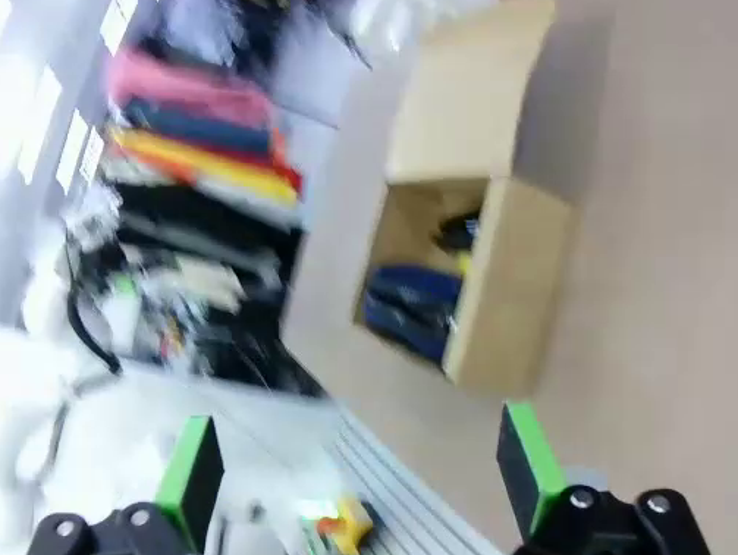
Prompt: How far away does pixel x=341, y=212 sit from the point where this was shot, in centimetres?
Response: Its depth is about 99.1 centimetres.

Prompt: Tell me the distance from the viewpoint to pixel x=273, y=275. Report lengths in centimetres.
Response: It's about 213.3 centimetres away.

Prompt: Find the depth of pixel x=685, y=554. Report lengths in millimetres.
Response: Its depth is about 85 millimetres.

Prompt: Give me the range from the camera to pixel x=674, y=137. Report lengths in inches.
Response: The camera is 14.9 inches from pixel x=674, y=137.

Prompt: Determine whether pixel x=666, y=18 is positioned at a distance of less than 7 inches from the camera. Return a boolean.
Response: false

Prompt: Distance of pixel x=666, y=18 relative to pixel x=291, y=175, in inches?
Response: Around 69.5 inches.

